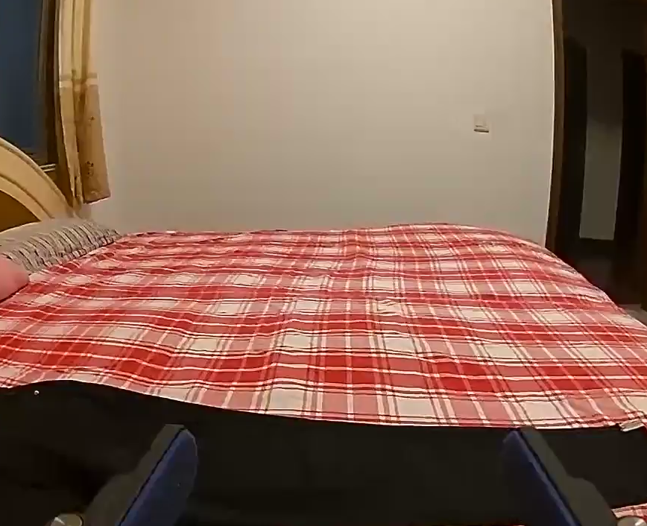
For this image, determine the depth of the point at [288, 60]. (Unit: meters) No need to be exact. about 2.31 meters
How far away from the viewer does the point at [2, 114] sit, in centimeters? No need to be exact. about 149 centimeters
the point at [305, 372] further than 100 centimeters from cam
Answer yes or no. no
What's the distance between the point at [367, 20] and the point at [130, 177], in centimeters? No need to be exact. about 160 centimeters
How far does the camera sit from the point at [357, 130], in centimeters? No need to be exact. about 239 centimeters
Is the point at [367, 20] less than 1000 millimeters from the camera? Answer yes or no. no
